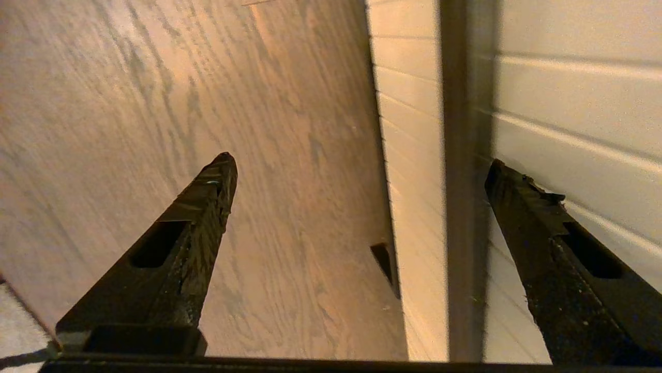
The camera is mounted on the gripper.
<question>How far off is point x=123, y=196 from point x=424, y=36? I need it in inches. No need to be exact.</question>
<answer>14 in</answer>
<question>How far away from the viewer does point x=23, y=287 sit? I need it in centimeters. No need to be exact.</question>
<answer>39 cm</answer>
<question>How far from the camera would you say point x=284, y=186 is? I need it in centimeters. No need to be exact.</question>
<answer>42 cm</answer>
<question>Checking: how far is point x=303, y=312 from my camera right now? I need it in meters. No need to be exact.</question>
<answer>0.51 m</answer>
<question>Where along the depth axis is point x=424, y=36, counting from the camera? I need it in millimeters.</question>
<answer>174 mm</answer>
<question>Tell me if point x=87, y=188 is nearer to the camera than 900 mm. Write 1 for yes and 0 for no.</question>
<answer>1</answer>
